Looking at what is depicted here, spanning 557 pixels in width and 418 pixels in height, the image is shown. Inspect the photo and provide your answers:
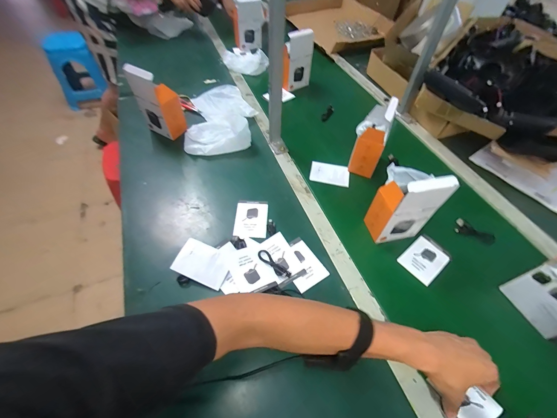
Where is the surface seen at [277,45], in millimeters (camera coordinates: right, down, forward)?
(-3, -344, 545)

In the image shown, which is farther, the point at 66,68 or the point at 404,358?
the point at 66,68

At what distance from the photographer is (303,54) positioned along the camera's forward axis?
2.756 ft

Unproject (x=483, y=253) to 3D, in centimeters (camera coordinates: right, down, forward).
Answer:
(43.5, 9.4, 54.6)

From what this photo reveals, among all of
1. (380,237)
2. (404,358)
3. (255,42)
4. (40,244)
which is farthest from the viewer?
(40,244)

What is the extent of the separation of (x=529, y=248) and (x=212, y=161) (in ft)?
2.363

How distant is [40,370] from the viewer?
0.542 feet

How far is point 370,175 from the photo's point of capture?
2.143ft

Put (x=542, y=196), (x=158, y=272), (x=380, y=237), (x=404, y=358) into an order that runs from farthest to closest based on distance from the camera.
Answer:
(x=542, y=196) > (x=380, y=237) > (x=158, y=272) > (x=404, y=358)

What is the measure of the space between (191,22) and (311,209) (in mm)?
1049

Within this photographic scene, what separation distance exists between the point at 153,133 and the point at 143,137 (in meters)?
0.032

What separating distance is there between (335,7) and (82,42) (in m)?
1.385

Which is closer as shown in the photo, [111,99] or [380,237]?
[380,237]

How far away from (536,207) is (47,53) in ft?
7.445

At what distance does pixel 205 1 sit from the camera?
100.4cm

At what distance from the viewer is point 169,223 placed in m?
0.552

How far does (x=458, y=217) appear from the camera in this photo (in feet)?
1.918

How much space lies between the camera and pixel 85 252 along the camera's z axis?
143.9 centimetres

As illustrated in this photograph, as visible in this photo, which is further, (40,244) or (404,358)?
(40,244)

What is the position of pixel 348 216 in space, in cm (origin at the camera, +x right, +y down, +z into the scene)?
(18.9, 2.1, 70.1)

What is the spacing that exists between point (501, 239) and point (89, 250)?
1.770m

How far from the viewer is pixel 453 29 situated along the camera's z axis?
0.765 metres

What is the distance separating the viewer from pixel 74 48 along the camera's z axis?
1495 millimetres
